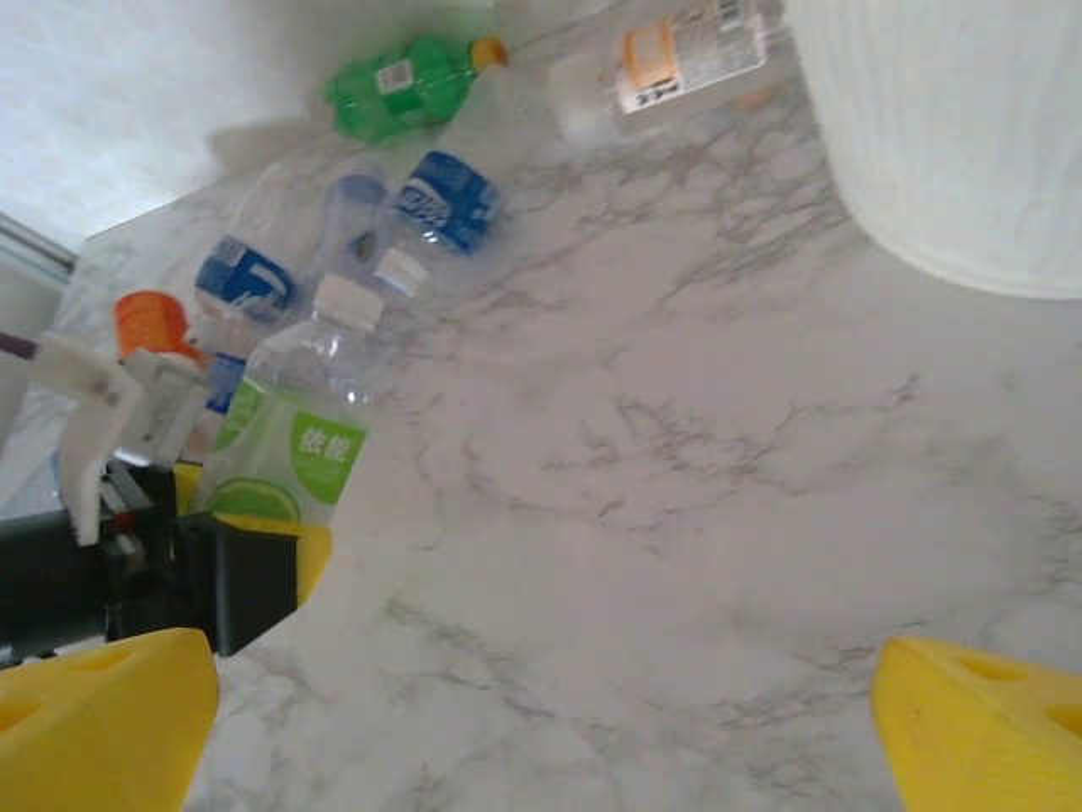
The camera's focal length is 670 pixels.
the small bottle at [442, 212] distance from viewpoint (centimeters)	41.3
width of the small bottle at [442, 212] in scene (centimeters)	5.7
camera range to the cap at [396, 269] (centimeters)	42.2
